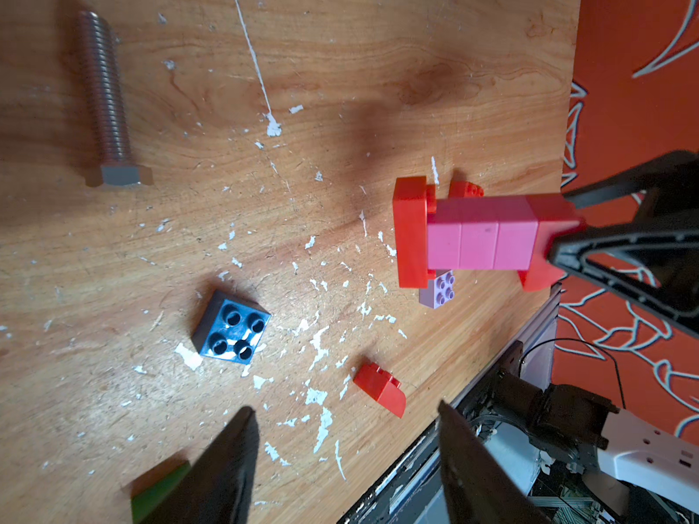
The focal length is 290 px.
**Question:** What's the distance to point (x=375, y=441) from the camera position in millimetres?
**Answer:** The estimated depth of point (x=375, y=441) from the camera is 316 millimetres.

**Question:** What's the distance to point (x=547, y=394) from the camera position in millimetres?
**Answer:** The estimated depth of point (x=547, y=394) from the camera is 455 millimetres.

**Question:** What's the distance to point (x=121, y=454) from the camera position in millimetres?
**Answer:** The estimated depth of point (x=121, y=454) from the camera is 160 millimetres.

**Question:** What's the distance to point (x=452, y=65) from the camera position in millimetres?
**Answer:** The estimated depth of point (x=452, y=65) from the camera is 282 millimetres.

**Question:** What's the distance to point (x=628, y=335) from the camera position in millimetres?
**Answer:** The estimated depth of point (x=628, y=335) from the camera is 615 millimetres.

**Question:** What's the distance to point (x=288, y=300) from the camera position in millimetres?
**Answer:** The estimated depth of point (x=288, y=300) from the camera is 212 millimetres.

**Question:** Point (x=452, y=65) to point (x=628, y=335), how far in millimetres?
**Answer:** Straight-line distance, point (x=452, y=65) to point (x=628, y=335): 655 millimetres.

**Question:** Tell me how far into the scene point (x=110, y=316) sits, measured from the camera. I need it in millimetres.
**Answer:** The z-distance from the camera to point (x=110, y=316) is 145 millimetres.

